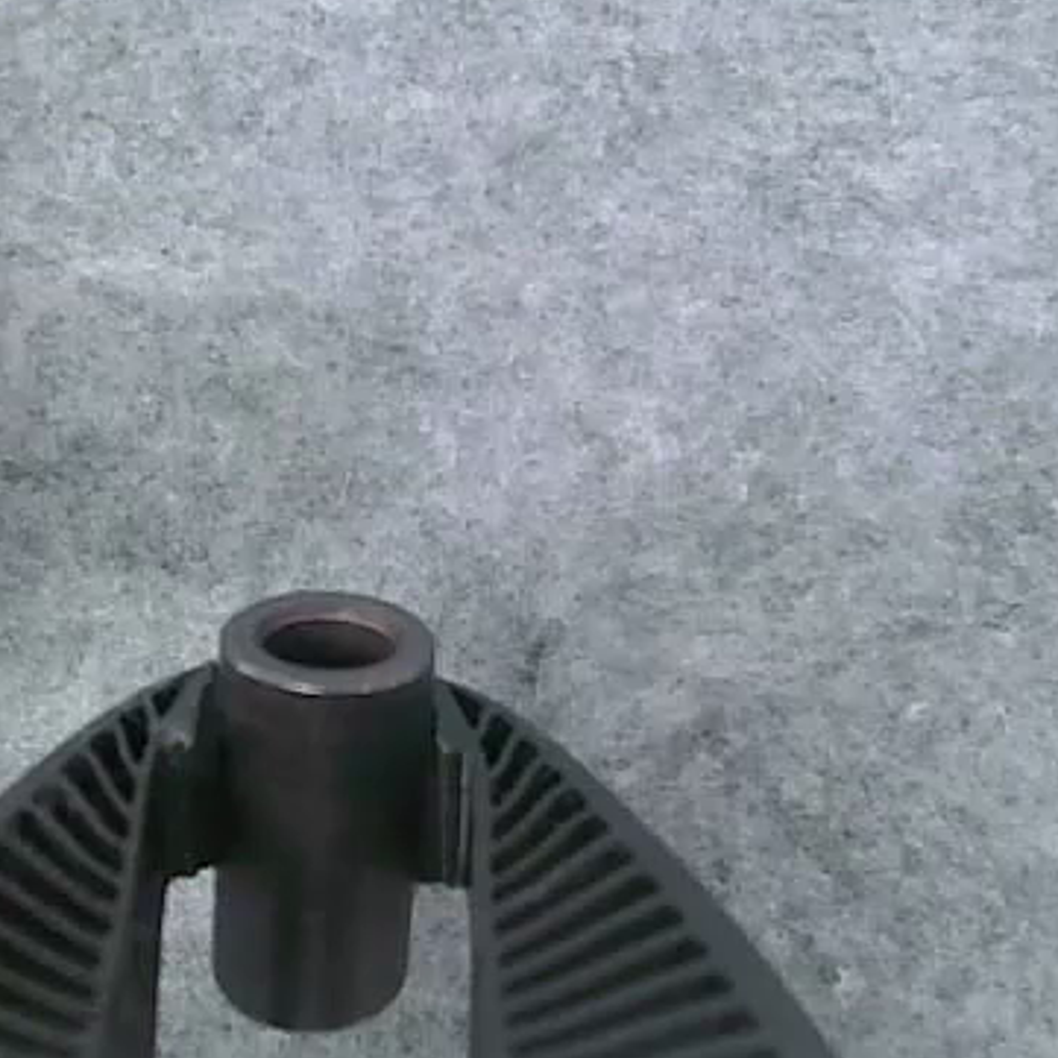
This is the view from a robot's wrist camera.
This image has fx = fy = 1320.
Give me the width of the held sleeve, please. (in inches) 0.9
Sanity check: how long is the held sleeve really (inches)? 1.7
